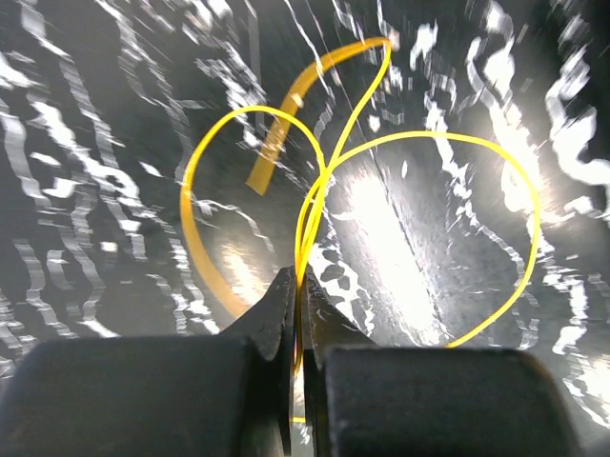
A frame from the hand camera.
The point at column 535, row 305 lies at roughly 240 millimeters from the camera.
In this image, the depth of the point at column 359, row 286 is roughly 242 millimeters.
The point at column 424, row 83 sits 222 millimeters from the camera.
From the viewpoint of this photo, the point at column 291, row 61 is 223 millimeters away.
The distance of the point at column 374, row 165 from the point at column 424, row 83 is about 57 millimeters.
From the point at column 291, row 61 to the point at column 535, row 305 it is 219 millimeters.
